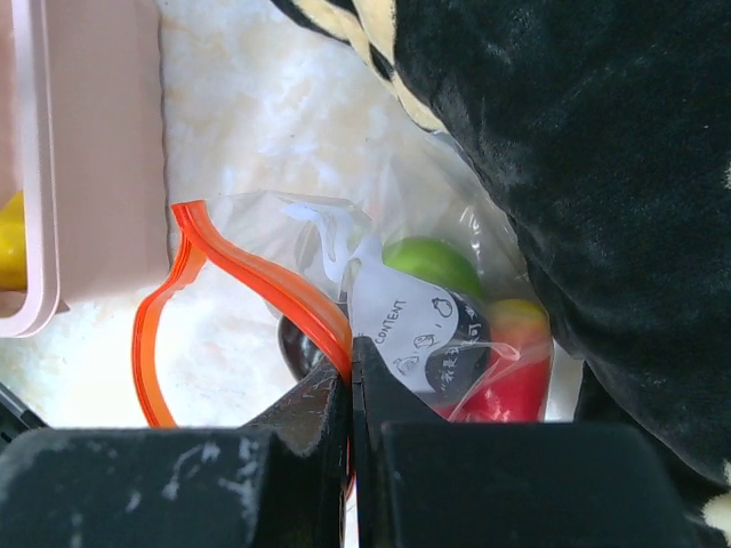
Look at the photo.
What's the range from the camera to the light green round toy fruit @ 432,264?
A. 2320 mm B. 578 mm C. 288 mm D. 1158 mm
C
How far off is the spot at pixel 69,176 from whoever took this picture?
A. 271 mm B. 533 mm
A
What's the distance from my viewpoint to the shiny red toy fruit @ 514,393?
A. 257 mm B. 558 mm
A
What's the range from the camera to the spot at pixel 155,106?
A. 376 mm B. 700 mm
A
